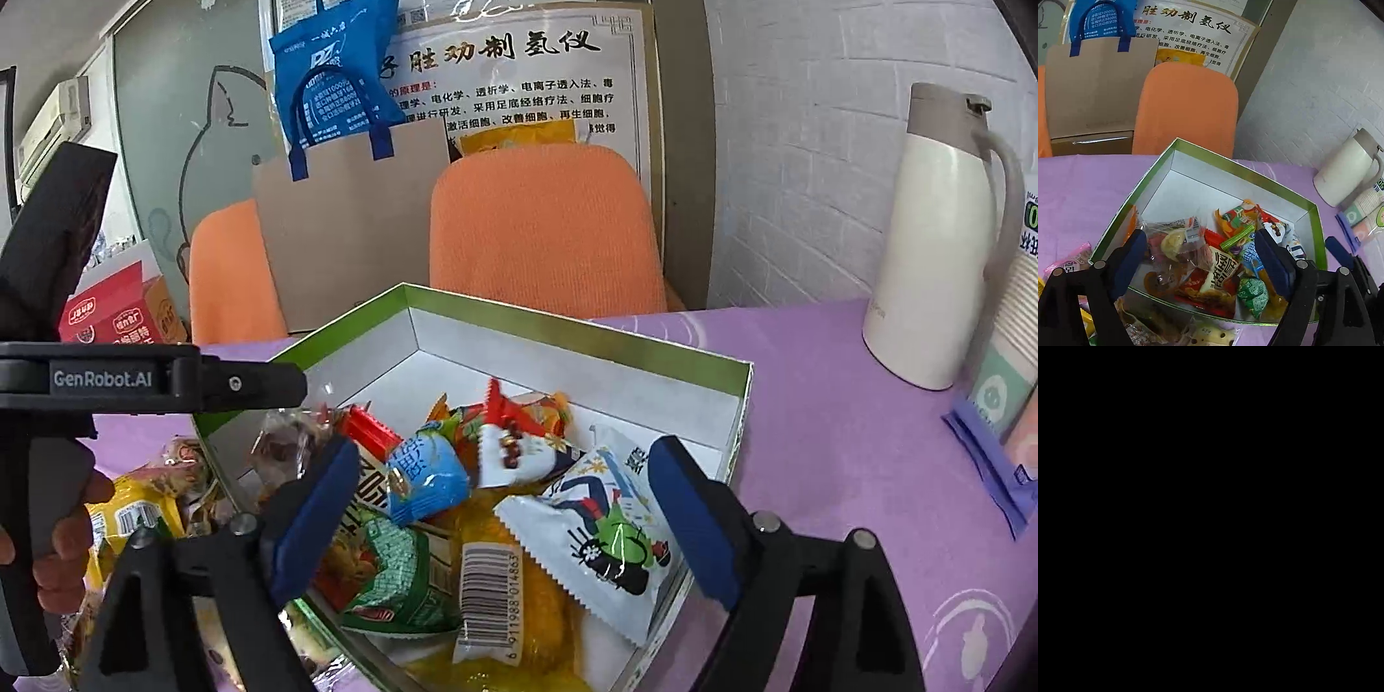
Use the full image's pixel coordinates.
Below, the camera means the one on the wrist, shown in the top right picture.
**Question:** What distance separates the spot at (1176, 164) from the camera?
**Answer:** 26.9 cm

**Question:** How do the cardboard box located at (1093, 93) and the pink packet located at (1072, 261) compare, which is closer to the camera?
**Answer:** the pink packet

**Question:** Am I right that the spot at (1232, 74) is closer to the camera than the spot at (1248, 296), or not?
**Answer:** no

**Question:** Quick one: depth of the spot at (1240, 167)?
**Answer:** 24.3 cm

**Question:** Say which is nearer to the lens: the spot at (1286, 316) or the spot at (1269, 265).
**Answer:** the spot at (1286, 316)

**Question:** Range to the spot at (1163, 200)?
**Answer:** 23.0 cm

**Question:** Please give distance of the cardboard box located at (1093, 93) from the pink packet located at (1072, 261).
**Answer:** 53.6 cm

